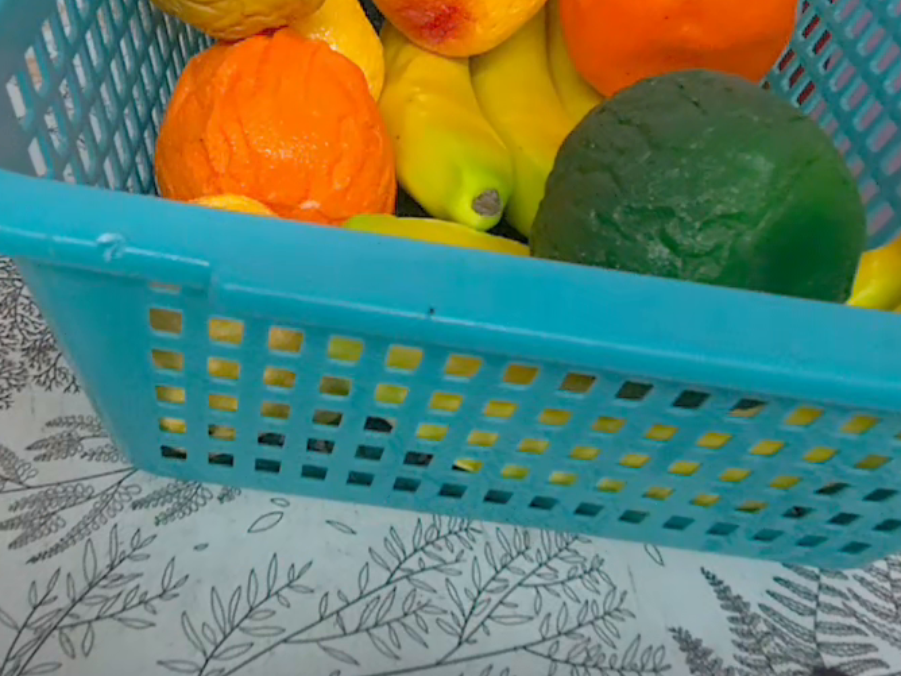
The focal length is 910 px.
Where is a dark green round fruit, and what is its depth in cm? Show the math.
Location: (698, 180)
Edges: (558, 155), (859, 199)
Size in pixels = √((859 - 558)² + (199 - 155)²) = 304 px
Real size ≈ 6.0 cm
Depth = focal length × real size / size in pixels = 910 × 6.0 / 304 = 18.0 cm
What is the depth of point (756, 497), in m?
0.195
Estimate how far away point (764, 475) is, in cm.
18.5
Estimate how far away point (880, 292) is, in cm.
23.2
